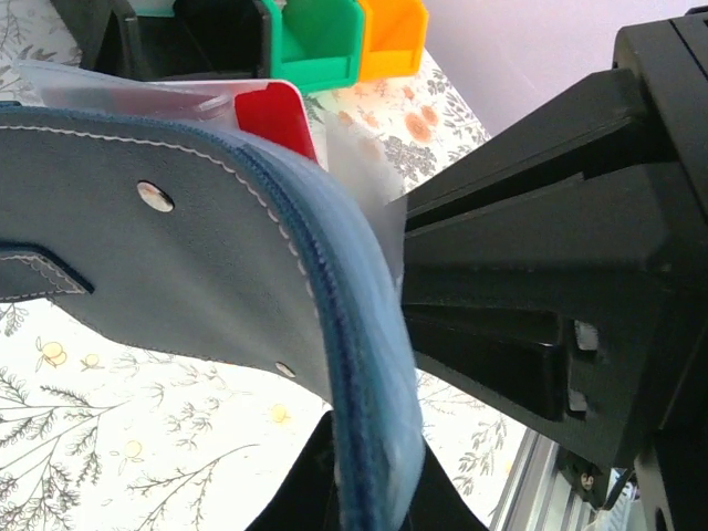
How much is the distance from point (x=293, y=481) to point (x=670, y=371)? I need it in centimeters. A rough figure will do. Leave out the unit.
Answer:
6
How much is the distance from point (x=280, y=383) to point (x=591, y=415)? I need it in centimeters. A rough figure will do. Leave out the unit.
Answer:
27
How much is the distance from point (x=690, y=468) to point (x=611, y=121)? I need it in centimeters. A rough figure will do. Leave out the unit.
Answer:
6
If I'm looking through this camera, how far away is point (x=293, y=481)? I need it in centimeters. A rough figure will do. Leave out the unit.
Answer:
6
